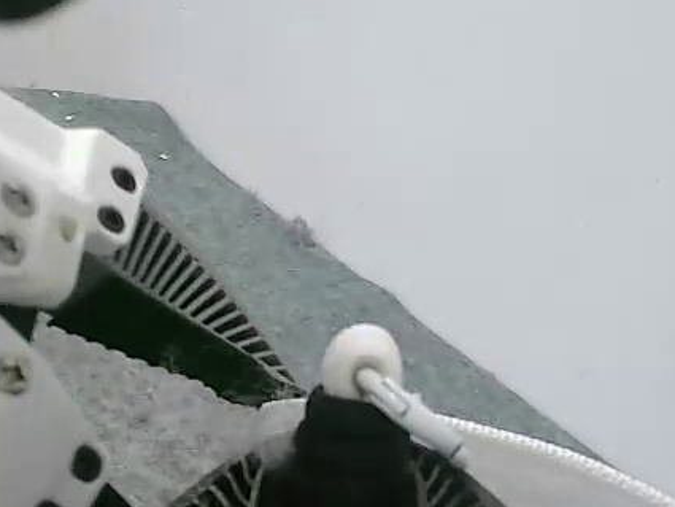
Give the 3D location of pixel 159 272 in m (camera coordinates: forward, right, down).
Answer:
(0.160, -0.039, 0.004)

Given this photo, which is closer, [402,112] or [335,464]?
[335,464]

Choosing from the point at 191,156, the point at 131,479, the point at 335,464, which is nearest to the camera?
the point at 335,464

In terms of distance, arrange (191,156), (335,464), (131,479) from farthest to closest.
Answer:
(191,156)
(131,479)
(335,464)

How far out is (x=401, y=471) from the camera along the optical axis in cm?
11.4

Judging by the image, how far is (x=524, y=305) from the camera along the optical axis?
0.49 meters

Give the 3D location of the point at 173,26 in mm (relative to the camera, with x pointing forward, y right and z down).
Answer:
(676, -146, -203)

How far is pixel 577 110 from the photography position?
1.485 feet

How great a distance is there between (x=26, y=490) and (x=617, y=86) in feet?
1.36

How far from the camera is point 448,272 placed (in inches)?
20.59

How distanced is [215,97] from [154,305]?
1.726 ft

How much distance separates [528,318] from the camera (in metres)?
0.49

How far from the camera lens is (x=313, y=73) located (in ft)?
1.91

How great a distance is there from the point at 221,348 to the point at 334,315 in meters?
0.35

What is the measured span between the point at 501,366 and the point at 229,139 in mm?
313

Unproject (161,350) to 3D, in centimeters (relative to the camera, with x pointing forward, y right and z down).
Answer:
(16.2, -3.9, 2.2)

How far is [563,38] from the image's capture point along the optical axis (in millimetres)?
454

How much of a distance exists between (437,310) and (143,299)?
0.40 meters

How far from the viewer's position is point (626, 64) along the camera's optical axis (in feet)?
1.42

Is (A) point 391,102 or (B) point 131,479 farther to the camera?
(A) point 391,102

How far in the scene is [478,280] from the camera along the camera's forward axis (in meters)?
0.51

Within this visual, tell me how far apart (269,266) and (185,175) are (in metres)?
0.14

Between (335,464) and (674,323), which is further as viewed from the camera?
(674,323)
